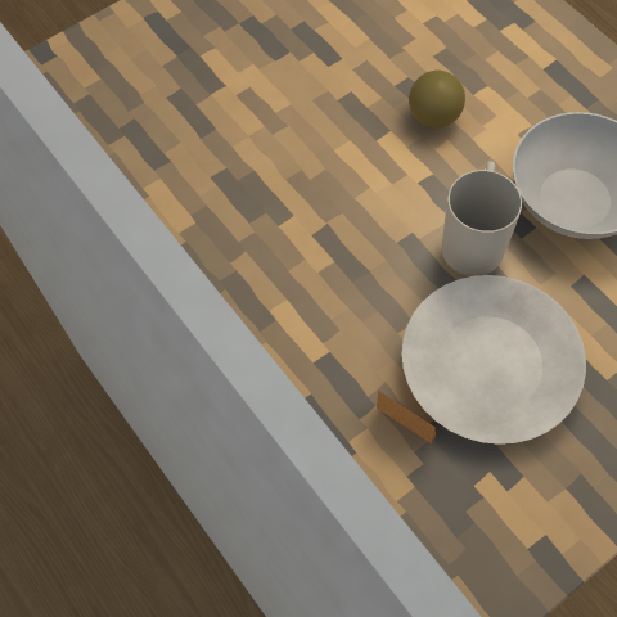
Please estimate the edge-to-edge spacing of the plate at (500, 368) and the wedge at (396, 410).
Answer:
1.0cm
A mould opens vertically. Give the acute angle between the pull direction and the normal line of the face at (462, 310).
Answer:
24 deg
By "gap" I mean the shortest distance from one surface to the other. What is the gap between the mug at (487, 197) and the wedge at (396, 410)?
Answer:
17.6cm
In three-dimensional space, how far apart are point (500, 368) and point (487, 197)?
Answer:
18.8cm
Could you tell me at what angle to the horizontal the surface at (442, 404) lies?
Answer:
27 deg
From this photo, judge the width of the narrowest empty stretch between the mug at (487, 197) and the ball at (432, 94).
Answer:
9.1cm
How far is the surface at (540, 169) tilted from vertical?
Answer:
48 deg
